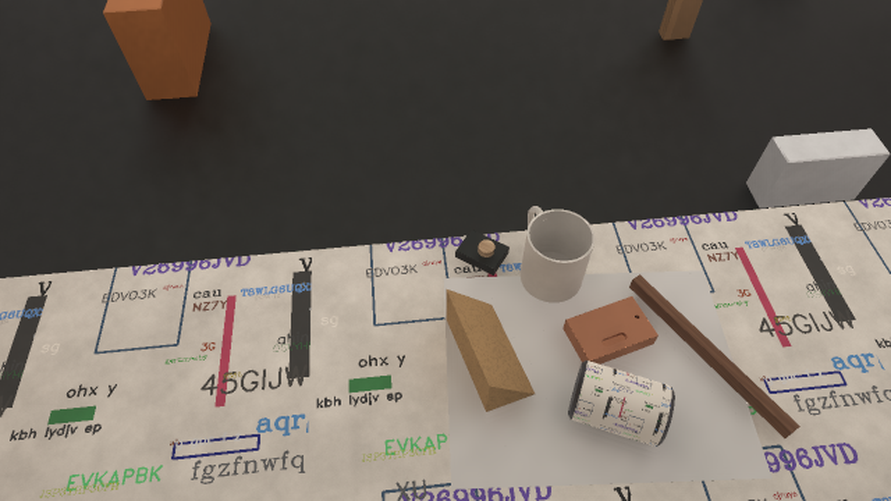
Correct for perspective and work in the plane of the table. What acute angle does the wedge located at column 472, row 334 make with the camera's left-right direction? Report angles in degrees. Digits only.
69
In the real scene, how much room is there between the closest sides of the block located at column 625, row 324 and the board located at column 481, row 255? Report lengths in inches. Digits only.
5.0
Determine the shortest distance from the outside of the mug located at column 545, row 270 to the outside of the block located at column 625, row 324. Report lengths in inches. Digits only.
1.5
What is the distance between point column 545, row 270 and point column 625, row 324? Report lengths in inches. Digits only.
5.1
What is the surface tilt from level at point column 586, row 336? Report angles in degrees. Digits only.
1
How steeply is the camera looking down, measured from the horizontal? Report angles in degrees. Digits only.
54
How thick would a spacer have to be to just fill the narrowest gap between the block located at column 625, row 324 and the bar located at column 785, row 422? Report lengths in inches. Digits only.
0.9
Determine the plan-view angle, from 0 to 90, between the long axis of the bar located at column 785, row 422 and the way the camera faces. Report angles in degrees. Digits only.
34
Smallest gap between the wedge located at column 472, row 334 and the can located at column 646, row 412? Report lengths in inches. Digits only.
1.7
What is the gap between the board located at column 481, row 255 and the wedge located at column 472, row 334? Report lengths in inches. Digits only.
2.0
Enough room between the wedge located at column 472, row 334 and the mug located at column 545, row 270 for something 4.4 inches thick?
no
